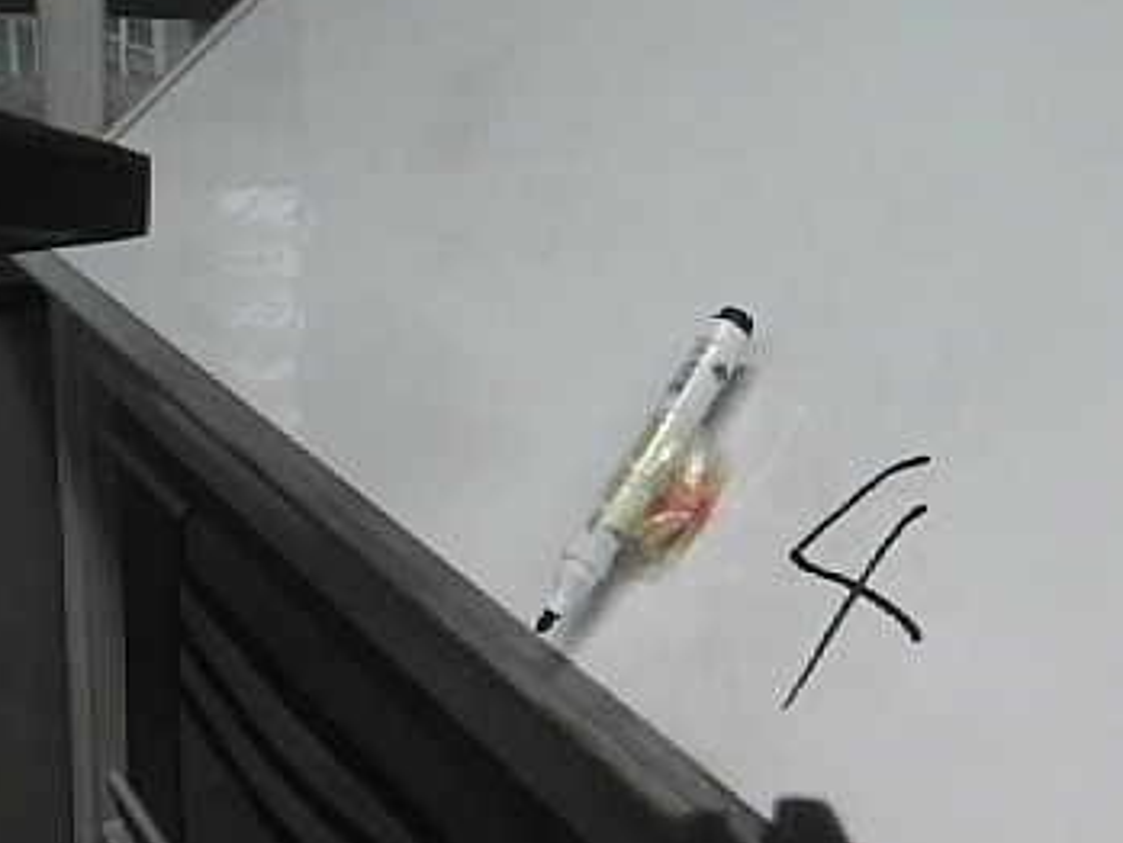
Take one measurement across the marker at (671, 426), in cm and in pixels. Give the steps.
Actual size ~ 12.7 cm
Opposite edges: (544, 631), (743, 312)
Size in the image = sqrt((743 - 544)**2 + (631 - 312)**2) = 376 px
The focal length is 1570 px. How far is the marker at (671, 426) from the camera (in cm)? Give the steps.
Depth = focal length * actual size / size in the image = 1570 * 12.7 / 376 = 53.0 cm
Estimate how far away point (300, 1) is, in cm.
92.6
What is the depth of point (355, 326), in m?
0.693
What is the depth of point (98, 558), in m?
1.096
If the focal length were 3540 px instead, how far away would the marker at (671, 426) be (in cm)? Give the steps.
Depth = focal length * actual size / size in the image = 3540 * 12.7 / 376 = 119.6 cm
